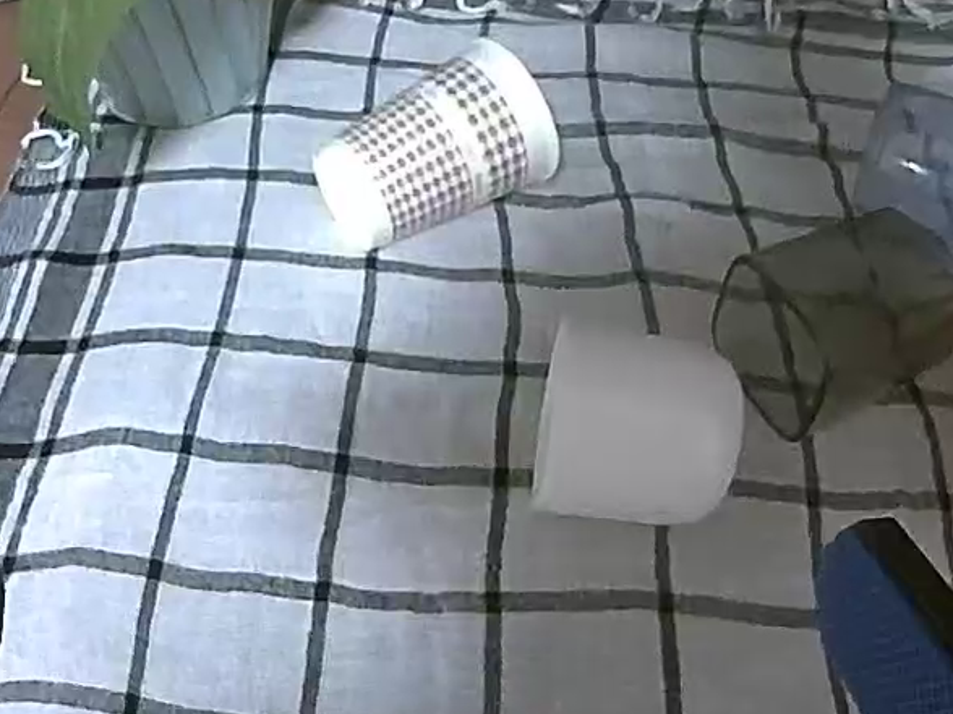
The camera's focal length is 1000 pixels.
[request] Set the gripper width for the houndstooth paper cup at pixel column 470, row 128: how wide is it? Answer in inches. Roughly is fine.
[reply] That'd be about 2 inches.
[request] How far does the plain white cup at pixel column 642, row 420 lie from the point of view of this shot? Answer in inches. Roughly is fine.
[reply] Roughly 12 inches from the viewpoint.
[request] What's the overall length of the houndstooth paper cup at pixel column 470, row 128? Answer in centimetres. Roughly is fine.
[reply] It measures roughly 10 centimetres.
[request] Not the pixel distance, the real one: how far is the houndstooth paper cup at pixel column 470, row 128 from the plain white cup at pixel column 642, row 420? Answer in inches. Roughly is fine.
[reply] About 6 inches.
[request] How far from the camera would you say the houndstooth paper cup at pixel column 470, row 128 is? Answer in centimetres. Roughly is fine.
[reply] Close to 42 centimetres.
